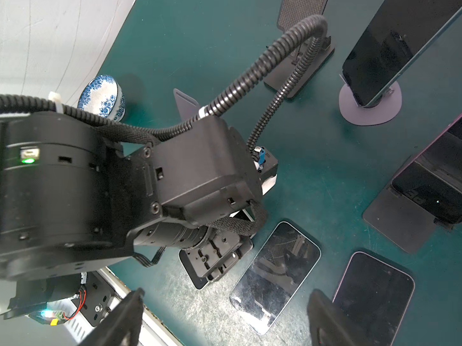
What's the spacing between the jaw tips and the purple stand seen at (378, 114) (cm)?
About 35.6 centimetres straight-line.
Under 50 centimetres from my fingertips to the silver flat-edged smartphone seen at (266, 288)? True or false?
True.
